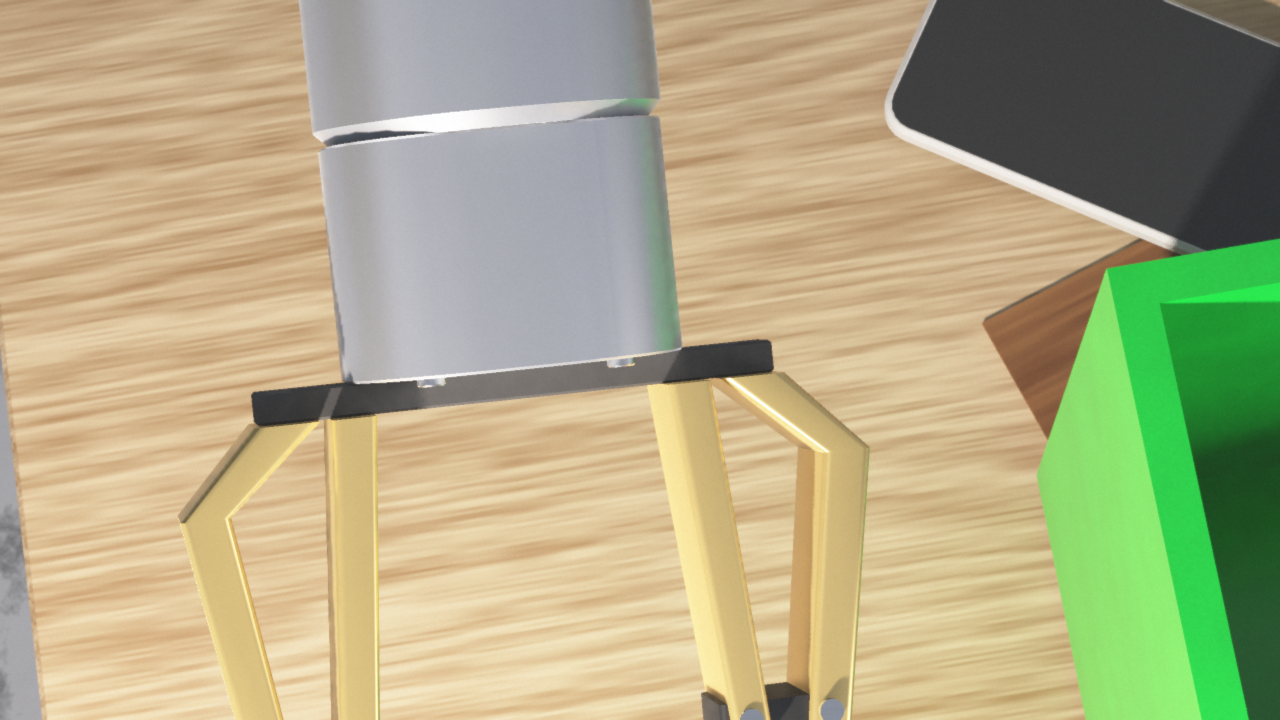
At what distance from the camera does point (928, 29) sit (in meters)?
0.977

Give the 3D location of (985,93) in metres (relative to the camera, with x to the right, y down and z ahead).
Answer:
(0.103, -0.080, 0.971)

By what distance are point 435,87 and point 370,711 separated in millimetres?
112

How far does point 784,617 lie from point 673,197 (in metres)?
0.132

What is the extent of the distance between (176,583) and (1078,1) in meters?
0.321

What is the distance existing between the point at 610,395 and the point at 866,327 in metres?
0.079

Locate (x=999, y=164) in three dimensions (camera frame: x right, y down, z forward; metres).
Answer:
(0.107, -0.058, 0.965)

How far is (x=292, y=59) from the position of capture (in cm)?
99.5

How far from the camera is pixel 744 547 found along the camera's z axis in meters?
0.951

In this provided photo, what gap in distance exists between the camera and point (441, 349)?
1.856 ft

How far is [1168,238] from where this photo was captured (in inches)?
37.71

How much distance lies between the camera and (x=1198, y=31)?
973 millimetres

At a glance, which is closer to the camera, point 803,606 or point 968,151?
point 803,606

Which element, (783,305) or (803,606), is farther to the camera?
(783,305)

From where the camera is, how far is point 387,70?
0.564m

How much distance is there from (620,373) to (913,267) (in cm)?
38.8

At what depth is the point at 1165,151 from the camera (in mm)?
964

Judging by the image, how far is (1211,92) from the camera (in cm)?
96.8

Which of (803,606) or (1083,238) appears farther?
(1083,238)

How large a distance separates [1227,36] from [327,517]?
1.509ft

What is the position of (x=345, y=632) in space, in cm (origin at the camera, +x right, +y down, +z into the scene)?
(-5.2, 4.8, 57.7)
